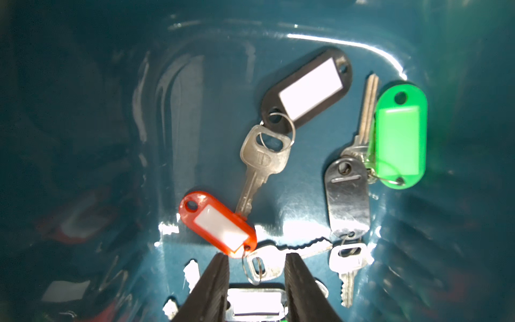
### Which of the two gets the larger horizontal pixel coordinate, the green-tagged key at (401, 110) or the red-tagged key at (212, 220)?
the green-tagged key

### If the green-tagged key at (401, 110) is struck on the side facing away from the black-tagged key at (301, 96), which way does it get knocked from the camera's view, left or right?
left

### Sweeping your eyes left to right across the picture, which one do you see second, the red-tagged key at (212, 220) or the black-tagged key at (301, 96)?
the black-tagged key

